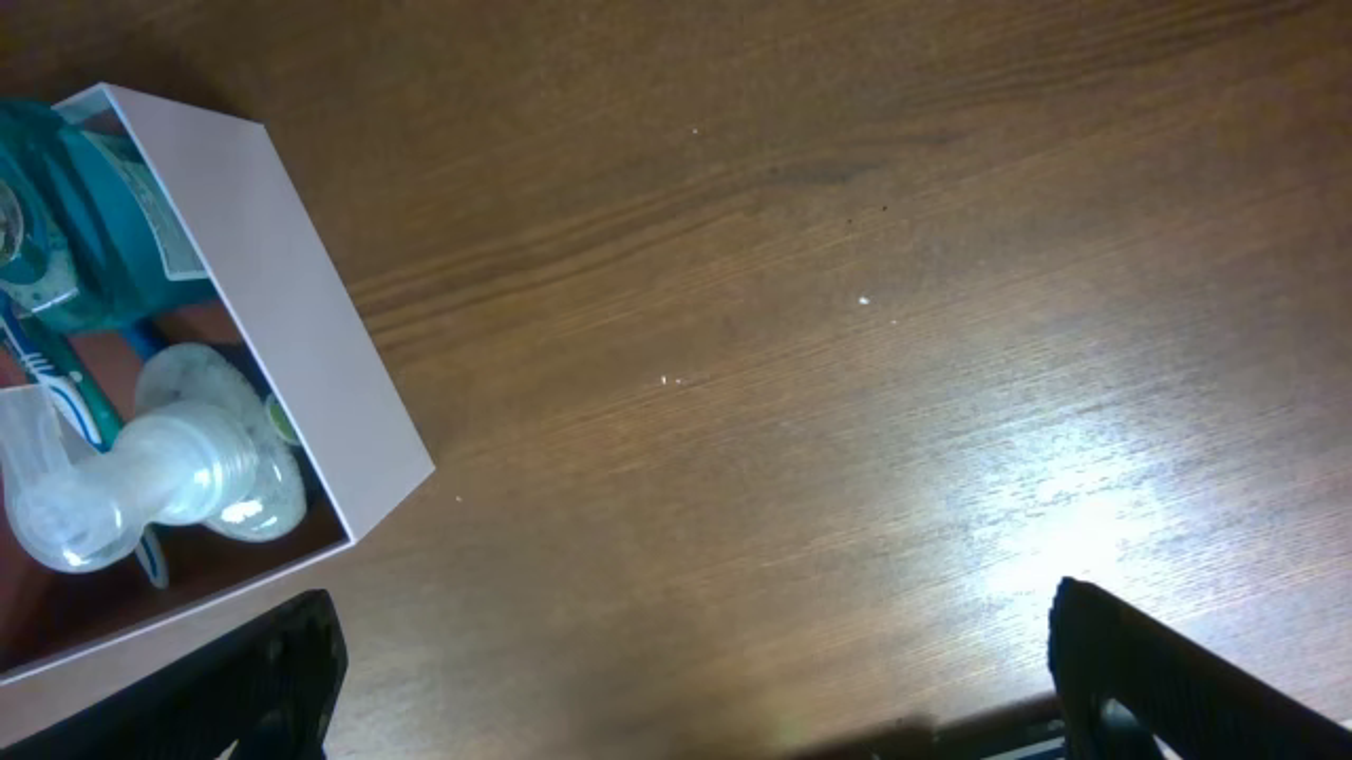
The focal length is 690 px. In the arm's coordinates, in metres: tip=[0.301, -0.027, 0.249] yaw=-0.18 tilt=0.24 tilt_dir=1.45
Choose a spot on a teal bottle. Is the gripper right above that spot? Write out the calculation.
Teal bottle: pixel (100, 267)
Spot straight below the gripper: (680, 350)
Offset right in the picture ≈ -0.193 m
Offset up in the picture ≈ 0.045 m
Picture right, in the arm's axes = (cos(yaw), sin(yaw)) = (cos(-0.18), sin(-0.18)) = (0.984, -0.179)
Picture up, in the arm's axes = (-sin(yaw), cos(yaw)) = (0.179, 0.984)
Move = offset right * picture right + offset up * picture up = -0.193 * (0.984, -0.179) + 0.045 * (0.179, 0.984) = (-0.182, 0.079) m
Goal = tip + move = (0.301, -0.027) + (-0.182, 0.079) = (0.119, 0.052) m
Distance to move = sqrt((-0.182)^2 + 0.079^2) = 0.198 m
Lined up (within 0.02 m)? 0.198 >= 0.02, so no
